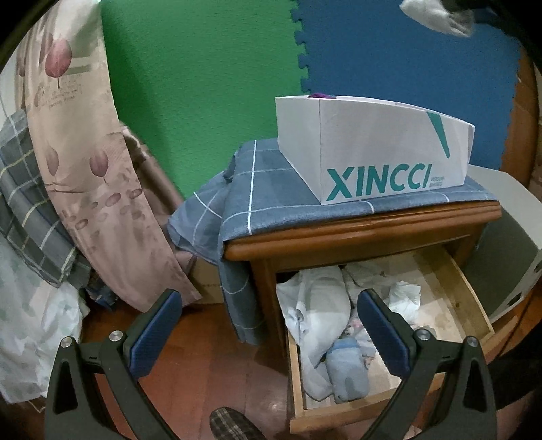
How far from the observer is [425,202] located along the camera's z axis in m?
0.197

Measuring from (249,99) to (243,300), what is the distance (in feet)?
1.683

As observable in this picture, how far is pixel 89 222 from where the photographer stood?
15.58 inches

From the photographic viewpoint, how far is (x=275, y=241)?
0.662ft

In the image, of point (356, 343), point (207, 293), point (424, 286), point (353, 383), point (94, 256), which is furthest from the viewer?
point (207, 293)

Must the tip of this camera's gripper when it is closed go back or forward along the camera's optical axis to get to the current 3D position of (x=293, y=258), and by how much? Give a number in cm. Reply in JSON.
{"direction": "forward", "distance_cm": 11.7}

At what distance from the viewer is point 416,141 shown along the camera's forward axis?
185 millimetres

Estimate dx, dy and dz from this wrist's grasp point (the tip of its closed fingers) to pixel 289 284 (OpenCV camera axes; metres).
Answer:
(0.027, 0.042, 0.153)

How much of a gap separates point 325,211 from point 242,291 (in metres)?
0.150

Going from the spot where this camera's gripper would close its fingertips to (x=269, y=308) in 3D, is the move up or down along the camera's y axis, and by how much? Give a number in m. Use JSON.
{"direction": "down", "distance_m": 0.091}

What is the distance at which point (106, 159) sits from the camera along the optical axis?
410mm

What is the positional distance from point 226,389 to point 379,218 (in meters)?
0.565

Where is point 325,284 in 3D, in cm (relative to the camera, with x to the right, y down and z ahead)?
(8.6, 8.4, 30.7)

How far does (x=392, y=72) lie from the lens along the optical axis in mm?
395

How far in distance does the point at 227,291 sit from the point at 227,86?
53.0 centimetres

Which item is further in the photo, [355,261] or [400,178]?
[355,261]

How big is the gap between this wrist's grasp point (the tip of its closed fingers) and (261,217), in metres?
0.089

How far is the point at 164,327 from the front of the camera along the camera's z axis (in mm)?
83

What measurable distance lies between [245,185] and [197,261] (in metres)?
0.346

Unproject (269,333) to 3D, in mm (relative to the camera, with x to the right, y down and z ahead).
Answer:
(0, 207, 381)

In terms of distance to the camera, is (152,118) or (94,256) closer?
(94,256)

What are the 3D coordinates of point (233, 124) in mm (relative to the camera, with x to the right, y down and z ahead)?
(-103, -305, 543)

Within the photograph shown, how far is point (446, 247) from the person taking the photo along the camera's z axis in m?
0.326

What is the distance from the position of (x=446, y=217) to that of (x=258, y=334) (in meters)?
0.371

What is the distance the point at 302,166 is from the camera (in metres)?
0.263

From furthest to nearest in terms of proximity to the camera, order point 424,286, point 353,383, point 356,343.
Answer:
point 424,286, point 356,343, point 353,383

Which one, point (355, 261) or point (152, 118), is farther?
point (152, 118)
